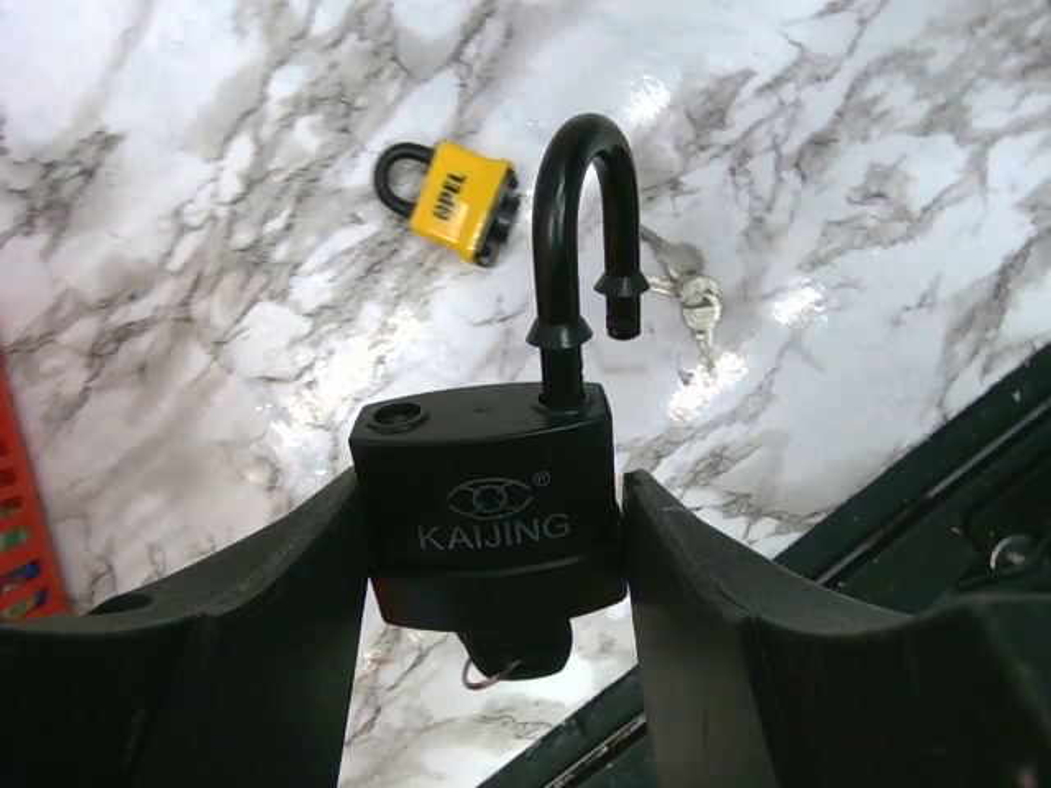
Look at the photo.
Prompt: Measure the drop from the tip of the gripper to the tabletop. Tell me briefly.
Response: The tool tip's height over the tabletop is 18.3 cm.

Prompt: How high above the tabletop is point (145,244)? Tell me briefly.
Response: Measured up from the tabletop, point (145,244) is at 0.0 cm.

